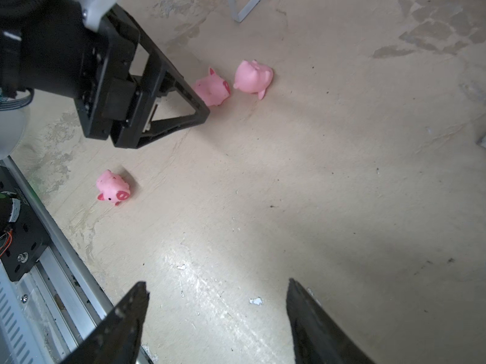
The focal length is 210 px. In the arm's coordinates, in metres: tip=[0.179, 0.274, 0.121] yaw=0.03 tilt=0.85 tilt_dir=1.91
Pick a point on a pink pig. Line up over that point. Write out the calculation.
Pink pig: pixel (253, 77)
Spot straight below the gripper: (252, 274)
Gap right in the image ≈ 0.018 m
Gap up in the image ≈ 0.176 m
Image right, in the arm's axes = (cos(yaw), sin(yaw)) = (cos(0.03), sin(0.03)) = (1.000, 0.030)
Image up, in the arm's axes = (-sin(yaw), cos(yaw)) = (-0.030, 1.000)
Move = gap right × image right + gap up × image up = 0.018 × (1.000, 0.030) + 0.176 × (-0.030, 1.000) = (0.013, 0.177) m
Goal = tip + move = (0.179, 0.274) + (0.013, 0.177) = (0.192, 0.451) m
Distance to move = √(0.013² + 0.177²) = 0.177 m
Lined up before the move (within 0.02 m)? 0.177 ≥ 0.02, so no
